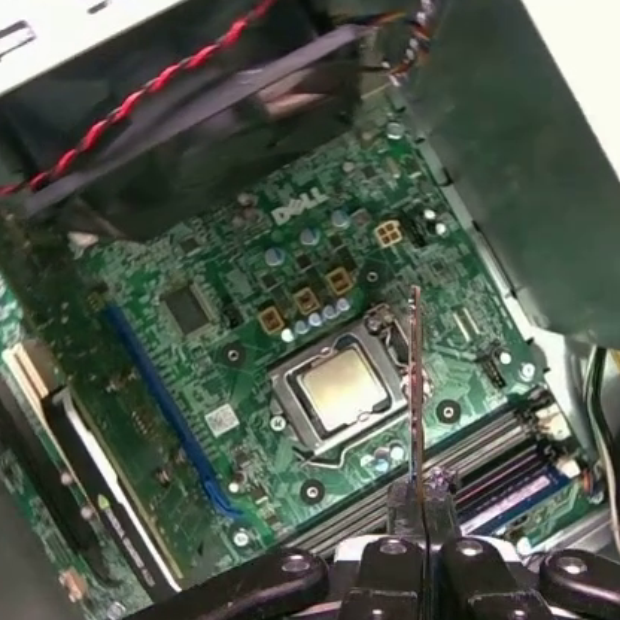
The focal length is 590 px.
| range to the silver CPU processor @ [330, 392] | 10.9 in. |
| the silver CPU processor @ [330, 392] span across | 2.2 in. |
